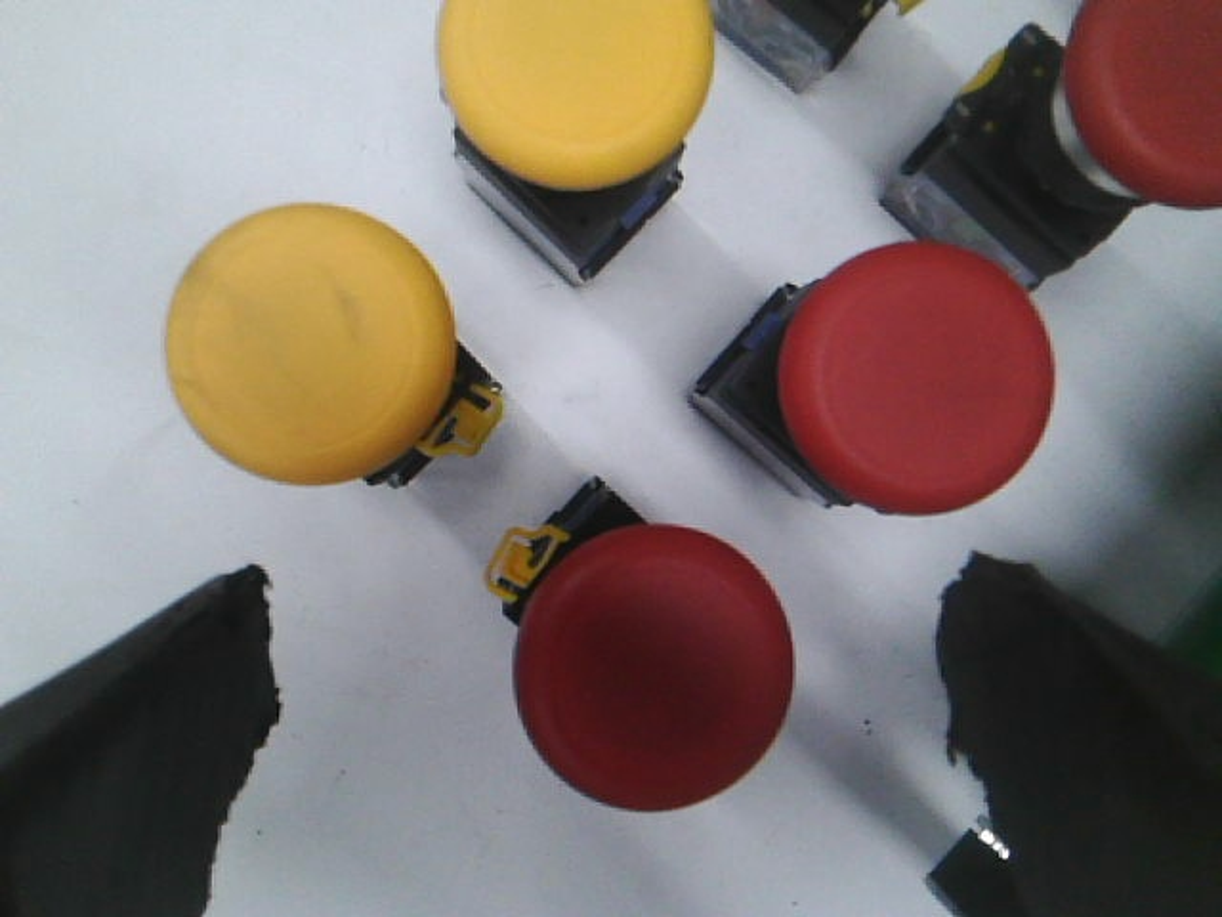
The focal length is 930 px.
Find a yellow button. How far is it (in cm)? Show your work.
Location: (312, 348)
Opposite edges: (167, 343), (455, 343)
Span in pixels = 455 − 167 = 288 px
Real span ≈ 3.8 cm
Depth = focal length × real span / span in pixels = 930 × 3.8 / 288 = 12.3 cm
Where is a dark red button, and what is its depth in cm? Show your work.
Location: (655, 650)
Opposite edges: (653, 526), (653, 809)
Span in pixels = 809 − 526 = 283 px
Real span ≈ 3.7 cm
Depth = focal length × real span / span in pixels = 930 × 3.7 / 283 = 12.2 cm
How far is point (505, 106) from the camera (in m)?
0.126
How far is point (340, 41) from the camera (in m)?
0.200
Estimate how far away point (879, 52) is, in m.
0.206
